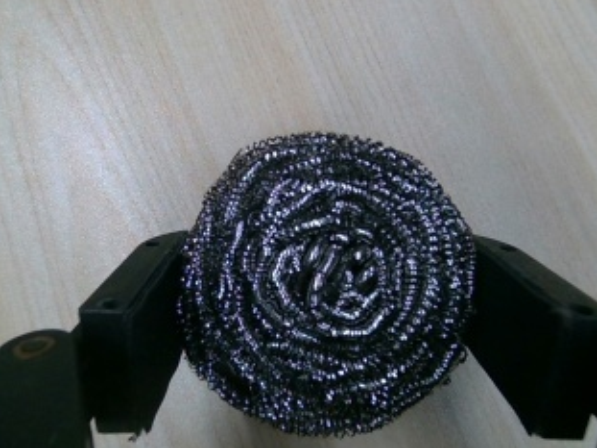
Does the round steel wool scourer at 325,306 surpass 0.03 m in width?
yes

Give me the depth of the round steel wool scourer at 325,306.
The round steel wool scourer at 325,306 is at a depth of 74 mm.

